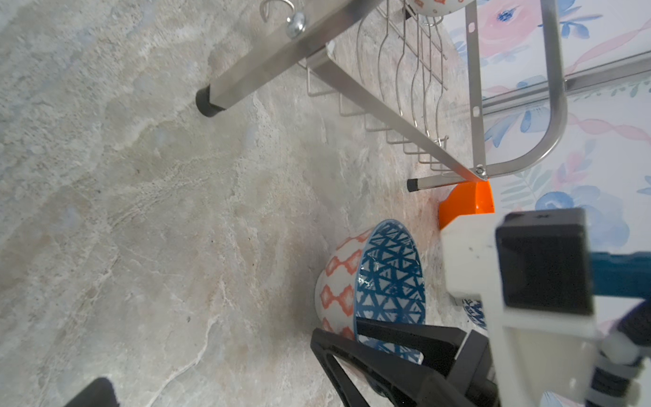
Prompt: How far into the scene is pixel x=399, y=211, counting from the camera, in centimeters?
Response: 40.4 centimeters.

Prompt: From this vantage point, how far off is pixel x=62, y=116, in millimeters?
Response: 121 millimeters.

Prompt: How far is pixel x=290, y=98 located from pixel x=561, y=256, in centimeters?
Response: 19.1 centimeters.

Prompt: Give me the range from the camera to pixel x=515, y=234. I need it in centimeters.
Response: 12.9 centimeters.

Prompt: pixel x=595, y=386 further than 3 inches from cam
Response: Yep.

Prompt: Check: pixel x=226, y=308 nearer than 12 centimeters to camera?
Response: Nope.

